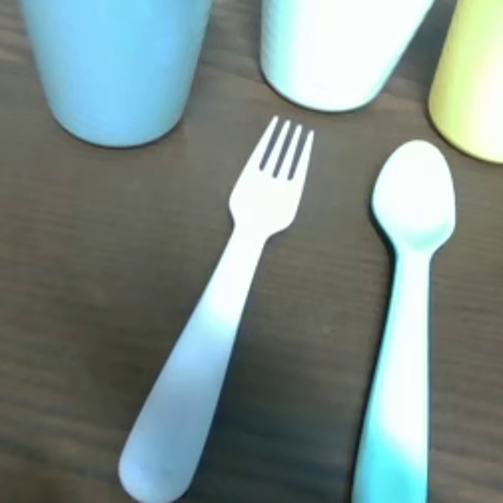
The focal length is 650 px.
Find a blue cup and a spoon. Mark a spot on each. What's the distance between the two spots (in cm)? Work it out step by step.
Blue cup: pixel (116, 4), depth ≈ 19.7 cm
Spoon: pixel (414, 200), depth ≈ 25.3 cm
Difference in the image plane ≈ 11.9 cm
Depth difference = 25.3 - 19.7 = 5.6 cm
Distance = sqrt(difference in the image plane^2 + depth difference^2) = sqrt(11.9^2 + 5.6^2) = 13.2 cm
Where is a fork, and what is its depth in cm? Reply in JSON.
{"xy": [160, 454], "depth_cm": 19.4}
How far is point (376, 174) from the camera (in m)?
0.271
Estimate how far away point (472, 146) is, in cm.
27.6
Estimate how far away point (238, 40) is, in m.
0.307
